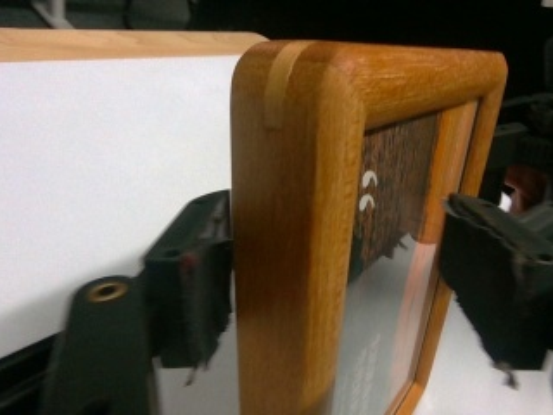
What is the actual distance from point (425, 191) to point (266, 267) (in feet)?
0.216

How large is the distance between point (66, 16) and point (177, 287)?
197.3 cm

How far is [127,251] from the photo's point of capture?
8.25 inches

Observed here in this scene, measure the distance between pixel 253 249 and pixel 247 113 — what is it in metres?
0.029

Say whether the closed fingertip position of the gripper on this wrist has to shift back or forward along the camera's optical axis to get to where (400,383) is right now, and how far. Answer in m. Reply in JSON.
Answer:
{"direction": "forward", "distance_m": 0.062}

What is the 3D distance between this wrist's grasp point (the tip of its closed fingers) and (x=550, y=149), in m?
0.137

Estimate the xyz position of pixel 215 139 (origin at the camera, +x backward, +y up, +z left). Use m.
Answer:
(-0.314, 0.056, 0.050)

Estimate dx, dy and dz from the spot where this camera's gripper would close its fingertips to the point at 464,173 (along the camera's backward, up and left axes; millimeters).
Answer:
(-29, 15, -54)

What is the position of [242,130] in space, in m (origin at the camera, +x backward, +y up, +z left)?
(-0.074, 0.015, 0.006)

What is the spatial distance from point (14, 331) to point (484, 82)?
204 millimetres

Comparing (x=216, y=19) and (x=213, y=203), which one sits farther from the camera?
(x=216, y=19)

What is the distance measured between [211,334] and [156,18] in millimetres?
2226

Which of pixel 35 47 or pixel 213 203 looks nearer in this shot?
pixel 213 203

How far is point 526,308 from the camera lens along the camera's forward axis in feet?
0.224

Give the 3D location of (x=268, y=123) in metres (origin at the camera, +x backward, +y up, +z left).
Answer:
(-0.070, 0.015, 0.001)

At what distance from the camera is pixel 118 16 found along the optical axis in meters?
1.829

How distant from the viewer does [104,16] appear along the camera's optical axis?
5.824 ft

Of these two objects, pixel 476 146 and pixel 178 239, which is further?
pixel 476 146

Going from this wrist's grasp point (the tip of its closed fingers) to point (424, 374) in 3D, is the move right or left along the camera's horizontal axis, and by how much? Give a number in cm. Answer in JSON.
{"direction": "right", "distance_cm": 5.8}

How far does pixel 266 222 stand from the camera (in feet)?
0.252

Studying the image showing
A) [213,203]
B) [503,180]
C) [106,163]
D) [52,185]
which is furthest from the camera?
[106,163]

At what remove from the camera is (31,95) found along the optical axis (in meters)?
0.271

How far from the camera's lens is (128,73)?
33.6 centimetres

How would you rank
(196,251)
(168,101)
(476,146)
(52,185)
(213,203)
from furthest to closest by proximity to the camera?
(168,101) → (52,185) → (476,146) → (213,203) → (196,251)

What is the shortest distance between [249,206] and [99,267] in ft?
0.487

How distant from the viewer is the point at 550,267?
2.59 inches

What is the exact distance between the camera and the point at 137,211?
232mm
